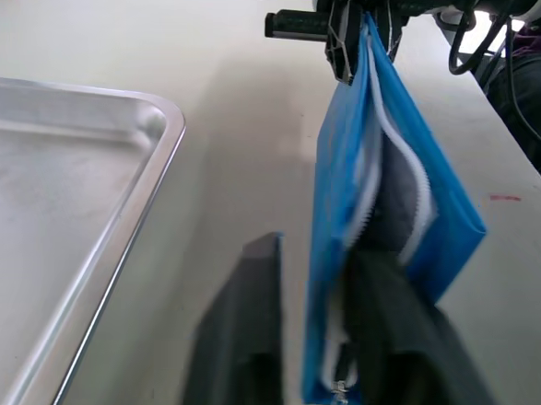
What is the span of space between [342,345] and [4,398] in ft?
0.410

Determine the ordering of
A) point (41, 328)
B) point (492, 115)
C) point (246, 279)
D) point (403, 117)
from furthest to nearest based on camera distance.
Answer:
1. point (492, 115)
2. point (41, 328)
3. point (403, 117)
4. point (246, 279)

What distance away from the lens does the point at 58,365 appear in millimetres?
120

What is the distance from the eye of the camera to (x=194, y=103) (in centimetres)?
29.8

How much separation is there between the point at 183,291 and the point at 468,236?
126mm

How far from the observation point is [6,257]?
180mm

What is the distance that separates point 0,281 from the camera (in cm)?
16.9

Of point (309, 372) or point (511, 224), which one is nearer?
point (309, 372)

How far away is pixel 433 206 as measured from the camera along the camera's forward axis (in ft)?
0.256

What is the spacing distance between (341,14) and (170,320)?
0.168 m

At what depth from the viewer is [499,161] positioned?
26.3cm

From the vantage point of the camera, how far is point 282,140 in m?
0.262

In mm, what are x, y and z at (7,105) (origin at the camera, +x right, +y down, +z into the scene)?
(-190, -70, 260)

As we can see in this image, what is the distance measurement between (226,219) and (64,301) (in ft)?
0.280

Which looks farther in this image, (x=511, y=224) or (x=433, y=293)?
(x=511, y=224)

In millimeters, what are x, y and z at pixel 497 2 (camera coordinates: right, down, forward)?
(129, -114, 204)

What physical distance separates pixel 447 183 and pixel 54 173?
0.233 m

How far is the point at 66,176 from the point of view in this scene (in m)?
0.228

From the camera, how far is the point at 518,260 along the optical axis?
189 mm

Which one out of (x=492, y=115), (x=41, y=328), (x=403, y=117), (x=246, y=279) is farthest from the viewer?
(x=492, y=115)

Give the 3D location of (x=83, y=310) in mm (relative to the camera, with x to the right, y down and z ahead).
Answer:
(-70, 40, 134)

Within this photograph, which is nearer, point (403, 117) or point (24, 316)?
point (403, 117)

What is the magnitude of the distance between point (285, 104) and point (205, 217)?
5.69 inches
